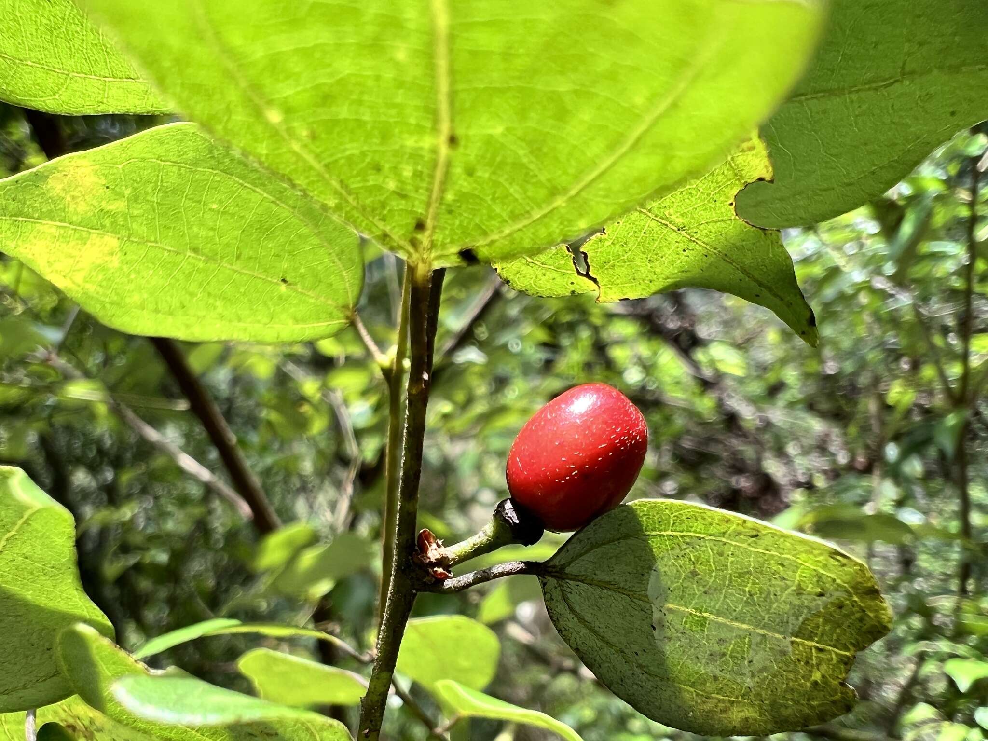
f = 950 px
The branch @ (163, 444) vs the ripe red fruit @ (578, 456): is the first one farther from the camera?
yes

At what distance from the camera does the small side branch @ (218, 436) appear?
24.8 centimeters

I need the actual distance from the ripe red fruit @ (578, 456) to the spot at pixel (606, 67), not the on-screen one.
4.7 centimeters

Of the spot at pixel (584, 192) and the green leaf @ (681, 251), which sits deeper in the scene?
the green leaf @ (681, 251)

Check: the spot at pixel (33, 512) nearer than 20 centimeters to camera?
yes

